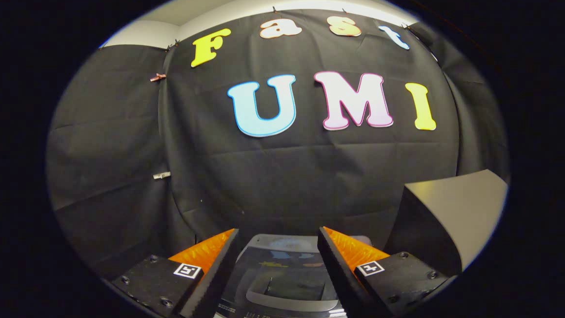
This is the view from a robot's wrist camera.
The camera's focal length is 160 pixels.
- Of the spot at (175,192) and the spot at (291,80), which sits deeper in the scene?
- The spot at (175,192)
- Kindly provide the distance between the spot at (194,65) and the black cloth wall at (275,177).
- About 90.2 cm
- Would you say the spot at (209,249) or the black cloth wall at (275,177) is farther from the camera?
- The black cloth wall at (275,177)
